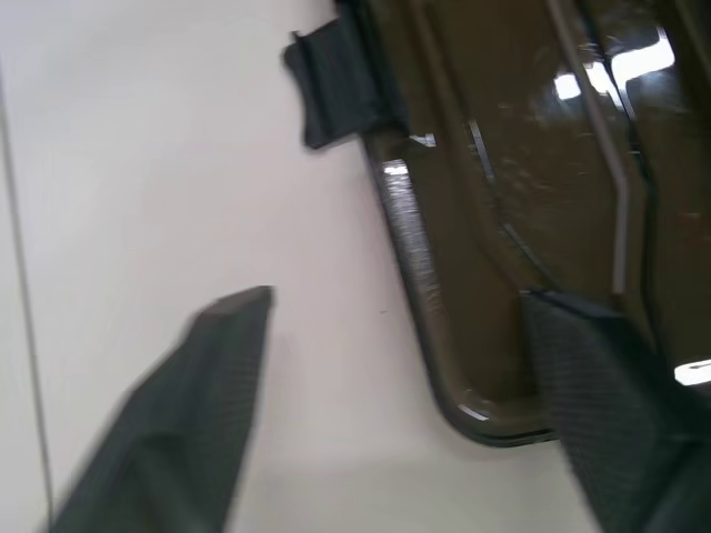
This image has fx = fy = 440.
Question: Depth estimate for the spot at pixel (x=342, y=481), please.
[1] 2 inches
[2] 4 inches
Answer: [2] 4 inches

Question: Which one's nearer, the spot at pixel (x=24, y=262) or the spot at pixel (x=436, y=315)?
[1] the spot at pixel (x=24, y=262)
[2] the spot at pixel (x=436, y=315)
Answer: [2] the spot at pixel (x=436, y=315)

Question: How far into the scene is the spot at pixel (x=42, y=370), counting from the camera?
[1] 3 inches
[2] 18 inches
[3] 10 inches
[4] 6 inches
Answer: [4] 6 inches

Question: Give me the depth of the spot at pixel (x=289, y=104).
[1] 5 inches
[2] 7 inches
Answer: [1] 5 inches

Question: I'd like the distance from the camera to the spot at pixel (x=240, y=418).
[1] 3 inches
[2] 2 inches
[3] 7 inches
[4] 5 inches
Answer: [1] 3 inches

